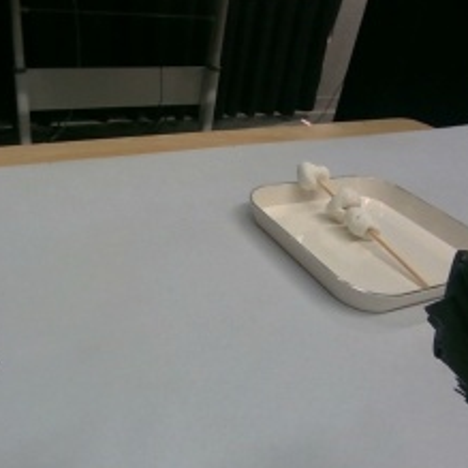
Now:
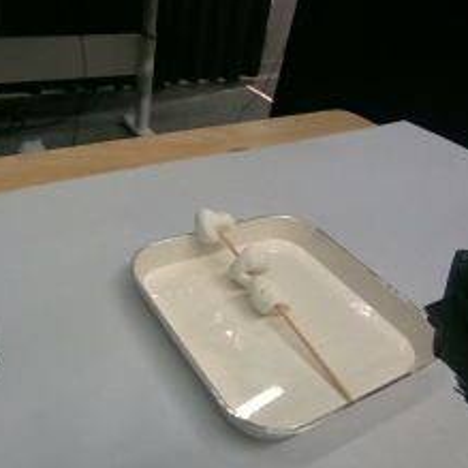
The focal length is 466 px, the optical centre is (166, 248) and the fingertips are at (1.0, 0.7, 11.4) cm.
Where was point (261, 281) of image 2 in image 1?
[356, 210]
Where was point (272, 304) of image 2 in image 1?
[365, 227]
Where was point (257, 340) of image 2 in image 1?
[355, 255]
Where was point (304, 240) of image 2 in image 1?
[388, 197]
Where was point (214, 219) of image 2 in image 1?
[314, 169]
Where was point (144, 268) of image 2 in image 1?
[261, 202]
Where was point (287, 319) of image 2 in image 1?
[378, 240]
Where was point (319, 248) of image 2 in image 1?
[401, 201]
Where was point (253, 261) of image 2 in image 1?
[348, 198]
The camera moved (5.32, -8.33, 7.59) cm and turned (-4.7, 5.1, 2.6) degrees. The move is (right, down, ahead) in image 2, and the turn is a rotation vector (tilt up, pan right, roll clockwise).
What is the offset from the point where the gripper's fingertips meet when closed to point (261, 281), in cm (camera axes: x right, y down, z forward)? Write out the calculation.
In image 1: (356, 210)
Lens distortion: small
With the camera's turn undone = (356, 210) rotated by (4.7, -5.1, -2.6) degrees = (308, 165)
Disparity in y = 165 - 281 = -116 px
Pixels from centre = 165 - 248 = -83 px
Depth = (focal length × move down - pixels from centre × move ahead) / disparity = (466 × (-8.33) - (-83) × 7.59) / (-116) = (-3881.78 - (-629.97)) / (-116) = -3251.81 / (-116) = 28.0 cm
Right of the camera = (x - centre x) × depth / focal length = (261 - 166) × 28.0 / 466 = 5.7 cm
Down from the camera = (y - centre y) × depth / focal length = (281 - 248) × 28.0 / 466 = 2.0 cm
Offset = (right, down, depth) - fingertips = (5.7, 2.0, 28.0) - (1.0, 0.7, 11.4) = (4.7, 1.3, 16.6) cm
Between the fingers? no
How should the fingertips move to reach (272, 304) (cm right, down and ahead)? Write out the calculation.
In image 1: (365, 227)
Lens distortion: small
With the camera's turn undone = (365, 227) rotated by (4.7, -5.1, -2.6) degrees = (317, 182)
Disparity in y = 182 - 304 = -122 px
Pixels from centre = 182 - 248 = -66 px
Depth = (focal length × move down - pixels from centre × move ahead) / disparity = (466 × (-8.33) - (-66) × 7.59) / (-122) = (-3881.78 - (-500.94)) / (-122) = -3380.84 / (-122) = 27.7 cm
Right of the camera = (x - centre x) × depth / focal length = (272 - 166) × 27.7 / 466 = 6.3 cm
Down from the camera = (y - centre y) × depth / focal length = (304 - 248) × 27.7 / 466 = 3.3 cm
Offset = (right, down, depth) - fingertips = (6.3, 3.3, 27.7) - (1.0, 0.7, 11.4) = (5.3, 2.6, 16.3) cm
Between the fingers? no
